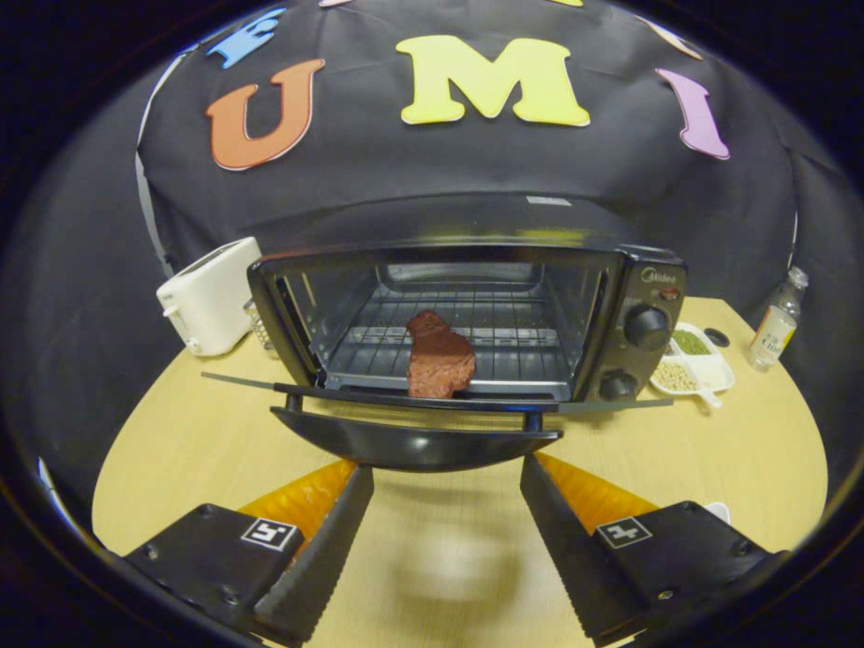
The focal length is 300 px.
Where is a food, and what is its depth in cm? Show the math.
Location: (438, 358)
Edge pixels: (410, 354), (474, 354)
Apparent size = 474 − 410 = 64 px
Physical size ≈ 5.8 cm
Depth = focal length × physical size / apparent size = 300 × 5.8 / 64 = 27.2 cm
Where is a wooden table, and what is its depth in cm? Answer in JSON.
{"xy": [216, 449], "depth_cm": 24.9}
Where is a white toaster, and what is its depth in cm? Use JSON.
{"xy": [212, 295], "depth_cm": 36.5}
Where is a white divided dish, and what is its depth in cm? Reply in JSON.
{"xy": [698, 365], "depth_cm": 30.5}
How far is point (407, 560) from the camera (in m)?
0.167
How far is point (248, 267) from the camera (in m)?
0.204
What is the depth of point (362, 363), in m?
0.310
